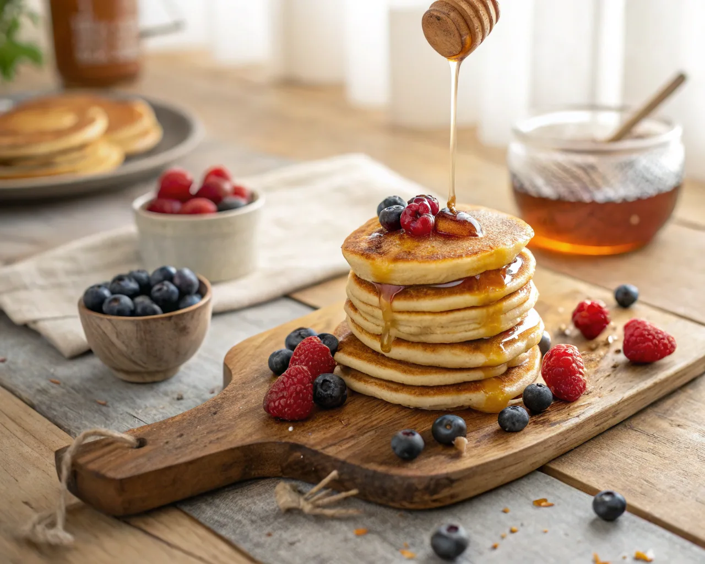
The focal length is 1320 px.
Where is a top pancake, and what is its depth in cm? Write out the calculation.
Pixel: (435, 250)
Edge pixels: (347, 260), (530, 239)
Size in pixels = √((530 − 347)² + (260 − 239)²) = 184 px
Physical size ≈ 8.4 cm
Distance = focal length × physical size ÷ size in pixels = 1320 × 8.4 ÷ 184 = 60.3 cm
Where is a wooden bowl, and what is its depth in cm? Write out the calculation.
Pixel: (147, 339)
Edge pixels: (92, 349), (206, 327)
Size in pixels = √((206 − 92)² + (349 − 327)²) = 116 px
Physical size ≈ 5.7 cm
Distance = focal length × physical size ÷ size in pixels = 1320 × 5.7 ÷ 116 = 64.9 cm
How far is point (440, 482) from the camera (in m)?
0.558
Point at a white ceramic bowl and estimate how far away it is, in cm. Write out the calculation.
Pixel: (200, 239)
Edge pixels: (138, 233), (255, 243)
Size in pixels = √((255 − 138)² + (243 − 233)²) = 117 px
Physical size ≈ 6.8 cm
Distance = focal length × physical size ÷ size in pixels = 1320 × 6.8 ÷ 117 = 76.7 cm
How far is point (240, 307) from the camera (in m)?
0.754
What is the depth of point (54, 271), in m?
0.787
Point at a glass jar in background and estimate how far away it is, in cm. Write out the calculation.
Pixel: (595, 179)
Edge pixels: (510, 173), (679, 185)
Size in pixels = √((679 − 510)² + (185 − 173)²) = 169 px
Physical size ≈ 10.2 cm
Distance = focal length × physical size ÷ size in pixels = 1320 × 10.2 ÷ 169 = 79.7 cm
